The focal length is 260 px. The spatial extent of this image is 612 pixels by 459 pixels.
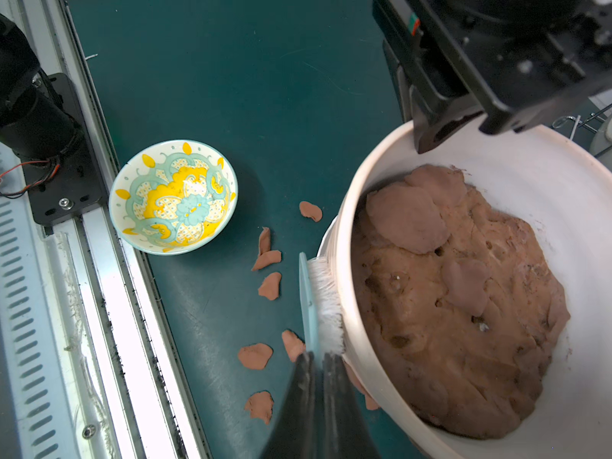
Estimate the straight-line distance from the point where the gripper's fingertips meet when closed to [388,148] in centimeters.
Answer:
13.0

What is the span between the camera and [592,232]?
0.615 feet

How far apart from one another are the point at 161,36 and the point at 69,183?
270mm

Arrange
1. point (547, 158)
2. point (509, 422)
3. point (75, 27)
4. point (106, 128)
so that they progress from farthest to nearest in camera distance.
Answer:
point (75, 27), point (106, 128), point (547, 158), point (509, 422)

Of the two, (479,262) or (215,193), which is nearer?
(479,262)

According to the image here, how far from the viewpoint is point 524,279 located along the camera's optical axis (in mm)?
201

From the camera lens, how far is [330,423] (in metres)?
0.064

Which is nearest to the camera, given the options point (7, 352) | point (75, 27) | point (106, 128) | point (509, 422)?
point (509, 422)

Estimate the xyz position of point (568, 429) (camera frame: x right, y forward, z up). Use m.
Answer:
(0.168, 0.164, -0.120)

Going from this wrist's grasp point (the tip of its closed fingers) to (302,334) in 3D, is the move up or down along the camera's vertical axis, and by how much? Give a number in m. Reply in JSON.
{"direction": "down", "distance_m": 0.060}

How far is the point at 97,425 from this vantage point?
0.253 m

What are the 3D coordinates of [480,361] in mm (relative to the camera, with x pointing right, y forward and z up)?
(119, 175, -84)

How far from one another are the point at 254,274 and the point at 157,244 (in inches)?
4.25

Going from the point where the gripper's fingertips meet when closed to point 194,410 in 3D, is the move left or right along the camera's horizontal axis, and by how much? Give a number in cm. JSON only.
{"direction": "left", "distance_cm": 11.5}

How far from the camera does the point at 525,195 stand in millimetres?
212

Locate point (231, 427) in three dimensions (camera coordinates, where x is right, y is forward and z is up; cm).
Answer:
(-7.4, 26.1, -18.4)

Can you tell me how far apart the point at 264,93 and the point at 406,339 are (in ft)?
1.225

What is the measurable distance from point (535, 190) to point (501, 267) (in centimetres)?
6.7

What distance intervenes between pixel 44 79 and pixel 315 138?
346 mm

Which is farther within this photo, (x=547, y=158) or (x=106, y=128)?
(x=106, y=128)

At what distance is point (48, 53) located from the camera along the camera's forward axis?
0.389m

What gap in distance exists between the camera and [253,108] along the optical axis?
38.8cm

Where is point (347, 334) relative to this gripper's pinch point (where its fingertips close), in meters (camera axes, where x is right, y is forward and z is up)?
(0.019, 0.032, 0.001)

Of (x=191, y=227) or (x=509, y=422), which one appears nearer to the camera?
(x=509, y=422)

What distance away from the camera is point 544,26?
93 mm

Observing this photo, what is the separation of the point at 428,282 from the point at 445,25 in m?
0.144

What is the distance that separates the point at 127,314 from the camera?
290 millimetres
